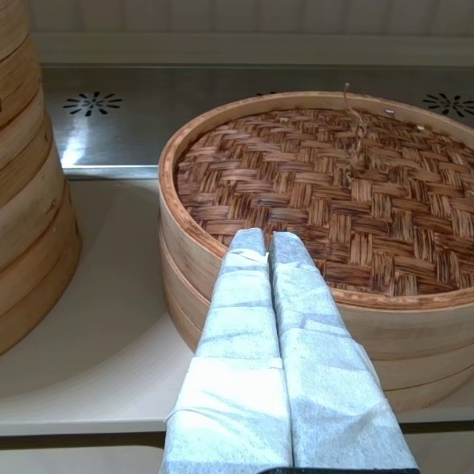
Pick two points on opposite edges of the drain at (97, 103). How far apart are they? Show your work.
Real size ≈ 7.4 cm
Edge pixels: (63, 107), (121, 101)
Size in pixels = √((121 - 63)² + (107 - 101)²) = 58 px
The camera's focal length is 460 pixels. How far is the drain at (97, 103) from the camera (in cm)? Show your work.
Distance = focal length · real size / size in pixels = 460 · 7.4 / 58 = 58.7 cm
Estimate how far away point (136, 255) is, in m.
0.416
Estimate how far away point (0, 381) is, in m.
0.329
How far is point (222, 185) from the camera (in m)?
0.321
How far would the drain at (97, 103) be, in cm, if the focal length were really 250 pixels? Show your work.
Distance = focal length · real size / size in pixels = 250 · 7.4 / 58 = 31.9 cm
